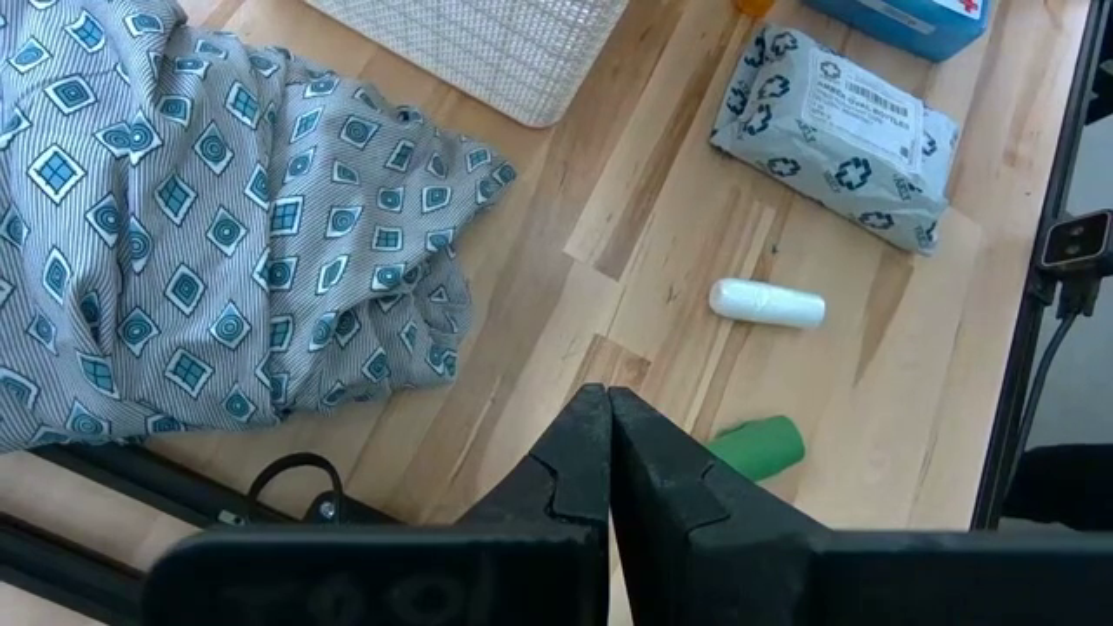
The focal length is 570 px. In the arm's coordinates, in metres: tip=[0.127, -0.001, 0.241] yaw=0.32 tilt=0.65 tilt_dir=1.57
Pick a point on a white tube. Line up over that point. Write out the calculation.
White tube: pixel (748, 301)
Spot straight below the gripper: (484, 451)
Gap right in the picture ≈ 0.173 m
Gap up in the picture ≈ 0.100 m
Picture right, in the arm's axes = (cos(yaw), sin(yaw)) = (cos(0.32), sin(0.32)) = (0.949, 0.315)
Picture up, in the arm's axes = (-sin(yaw), cos(yaw)) = (-0.315, 0.949)
Move = gap right × picture right + gap up × picture up = 0.173 × (0.949, 0.315) + 0.100 × (-0.315, 0.949) = (0.133, 0.149) m
Target = tip + move = (0.127, -0.001) + (0.133, 0.149) = (0.260, 0.148) m
Length of the move = √(0.133² + 0.149²) = 0.200 m
Lined up already (within 0.02 m)? 0.200 ≥ 0.02, so no
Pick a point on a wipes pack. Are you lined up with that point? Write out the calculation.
Wipes pack: pixel (818, 122)
Spot straight below the gripper: (484, 451)
Gap right in the picture ≈ 0.221 m
Gap up in the picture ≈ 0.225 m
Picture right, in the arm's axes = (cos(yaw), sin(yaw)) = (cos(0.32), sin(0.32)) = (0.949, 0.315)
Picture up, in the arm's axes = (-sin(yaw), cos(yaw)) = (-0.315, 0.949)
Move = gap right × picture right + gap up × picture up = 0.221 × (0.949, 0.315) + 0.225 × (-0.315, 0.949) = (0.139, 0.283) m
Target = tip + move = (0.127, -0.001) + (0.139, 0.283) = (0.266, 0.282) m
Length of the move = √(0.139² + 0.283²) = 0.315 m
Lined up (within 0.02 m)? 0.315 ≥ 0.02, so no
